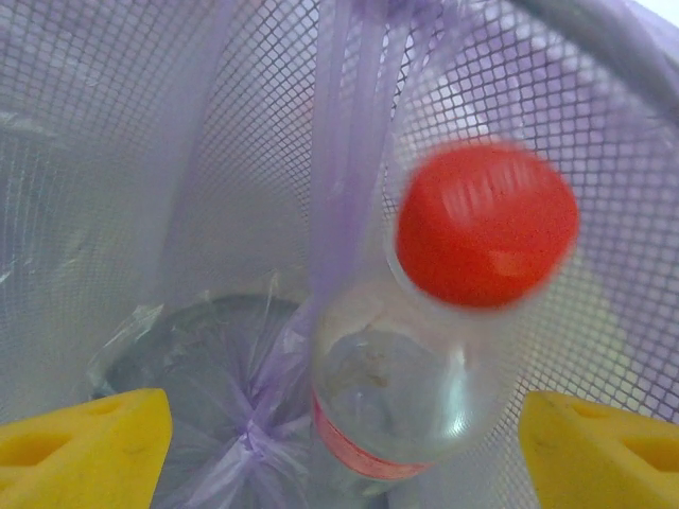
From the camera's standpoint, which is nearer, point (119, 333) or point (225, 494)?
point (225, 494)

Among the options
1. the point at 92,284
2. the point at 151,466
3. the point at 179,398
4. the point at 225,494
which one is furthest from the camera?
the point at 92,284

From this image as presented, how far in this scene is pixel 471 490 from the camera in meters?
0.296

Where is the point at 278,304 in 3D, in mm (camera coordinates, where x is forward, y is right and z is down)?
(343, -50, 42)

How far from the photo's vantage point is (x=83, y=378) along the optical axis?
0.307m

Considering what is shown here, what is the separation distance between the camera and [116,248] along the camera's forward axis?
1.108 ft

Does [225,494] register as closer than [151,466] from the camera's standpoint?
No

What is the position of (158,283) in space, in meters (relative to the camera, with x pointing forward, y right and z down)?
(0.343, -0.149, 0.024)

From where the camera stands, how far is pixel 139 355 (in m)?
0.315

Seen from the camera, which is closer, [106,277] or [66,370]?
[66,370]

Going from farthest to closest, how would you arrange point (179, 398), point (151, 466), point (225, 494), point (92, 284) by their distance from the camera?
point (92, 284), point (179, 398), point (225, 494), point (151, 466)

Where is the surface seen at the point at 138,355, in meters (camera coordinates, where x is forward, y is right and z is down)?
(0.315, -0.153, 0.077)

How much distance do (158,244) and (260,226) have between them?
3.41 inches

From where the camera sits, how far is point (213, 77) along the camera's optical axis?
0.282 metres

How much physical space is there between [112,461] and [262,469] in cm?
24.4

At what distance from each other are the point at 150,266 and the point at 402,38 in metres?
0.259

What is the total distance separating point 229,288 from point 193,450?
12.3 cm

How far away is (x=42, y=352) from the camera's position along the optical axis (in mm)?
308

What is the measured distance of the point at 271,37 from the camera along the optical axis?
0.252 m

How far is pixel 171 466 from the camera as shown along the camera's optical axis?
0.287 m

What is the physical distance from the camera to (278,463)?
29.3 cm
